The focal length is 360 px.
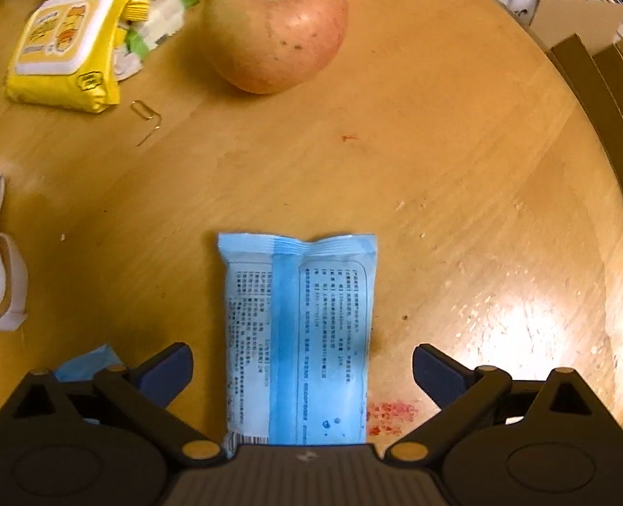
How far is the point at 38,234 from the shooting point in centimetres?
17.8

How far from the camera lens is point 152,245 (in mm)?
179

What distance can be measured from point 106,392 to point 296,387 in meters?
0.09

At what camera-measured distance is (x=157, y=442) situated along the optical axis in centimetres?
5.6

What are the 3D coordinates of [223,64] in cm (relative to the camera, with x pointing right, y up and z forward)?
(-4.3, 9.4, 15.5)

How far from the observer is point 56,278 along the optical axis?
0.17 metres

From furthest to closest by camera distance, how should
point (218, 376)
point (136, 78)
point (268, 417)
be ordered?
point (136, 78) > point (218, 376) > point (268, 417)

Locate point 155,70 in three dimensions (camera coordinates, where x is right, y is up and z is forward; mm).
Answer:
(-102, 121, 195)

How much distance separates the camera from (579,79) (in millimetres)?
220

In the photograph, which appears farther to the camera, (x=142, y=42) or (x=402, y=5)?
(x=402, y=5)

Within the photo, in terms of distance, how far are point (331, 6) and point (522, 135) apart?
14.8 cm

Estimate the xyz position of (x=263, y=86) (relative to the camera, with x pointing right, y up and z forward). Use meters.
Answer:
(-0.024, 0.085, 0.165)

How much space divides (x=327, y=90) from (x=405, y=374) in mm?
166

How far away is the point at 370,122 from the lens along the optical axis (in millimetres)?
192

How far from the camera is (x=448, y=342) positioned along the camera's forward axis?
176 millimetres

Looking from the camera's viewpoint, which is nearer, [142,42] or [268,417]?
[268,417]

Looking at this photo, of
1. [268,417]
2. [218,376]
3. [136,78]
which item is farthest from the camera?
[136,78]

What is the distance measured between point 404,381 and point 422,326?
1.21 inches

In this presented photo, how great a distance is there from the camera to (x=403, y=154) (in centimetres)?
19.0

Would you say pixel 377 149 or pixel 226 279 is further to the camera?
pixel 377 149

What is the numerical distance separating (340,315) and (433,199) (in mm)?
85

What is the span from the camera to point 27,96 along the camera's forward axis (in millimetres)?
172

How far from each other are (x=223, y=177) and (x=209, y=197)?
0.01m
